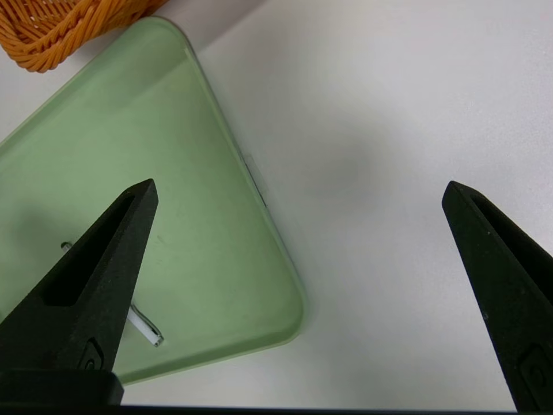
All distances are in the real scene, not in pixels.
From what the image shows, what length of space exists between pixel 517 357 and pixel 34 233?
42.8 centimetres

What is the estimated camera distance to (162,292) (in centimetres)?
33.0

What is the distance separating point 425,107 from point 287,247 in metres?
0.134

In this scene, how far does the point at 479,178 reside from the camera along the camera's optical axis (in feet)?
0.746

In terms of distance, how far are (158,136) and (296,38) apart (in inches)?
5.25

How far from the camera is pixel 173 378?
0.349 meters

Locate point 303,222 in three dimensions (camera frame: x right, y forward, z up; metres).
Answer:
(0.020, 0.273, -0.011)

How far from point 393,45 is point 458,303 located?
0.168 metres

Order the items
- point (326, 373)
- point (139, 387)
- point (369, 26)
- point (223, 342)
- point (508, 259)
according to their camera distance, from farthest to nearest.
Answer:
1. point (139, 387)
2. point (223, 342)
3. point (326, 373)
4. point (369, 26)
5. point (508, 259)

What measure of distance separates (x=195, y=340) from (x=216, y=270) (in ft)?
0.240

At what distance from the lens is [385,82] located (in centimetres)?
23.7

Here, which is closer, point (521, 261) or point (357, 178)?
point (521, 261)

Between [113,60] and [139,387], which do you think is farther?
[139,387]

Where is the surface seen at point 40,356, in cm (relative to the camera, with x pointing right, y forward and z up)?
(-3.9, 5.9, -2.4)

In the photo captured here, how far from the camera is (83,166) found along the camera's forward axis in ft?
1.111

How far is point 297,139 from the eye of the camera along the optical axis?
10.38 inches

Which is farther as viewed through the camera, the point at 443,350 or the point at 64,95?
the point at 64,95

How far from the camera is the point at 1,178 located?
1.259ft

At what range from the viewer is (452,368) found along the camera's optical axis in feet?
0.829

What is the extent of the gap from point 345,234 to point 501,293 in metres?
0.180

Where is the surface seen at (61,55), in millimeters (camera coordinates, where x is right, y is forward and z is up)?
(-127, 216, 90)

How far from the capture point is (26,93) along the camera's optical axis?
1.159 ft

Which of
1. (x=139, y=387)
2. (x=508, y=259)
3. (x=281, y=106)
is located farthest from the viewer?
(x=139, y=387)
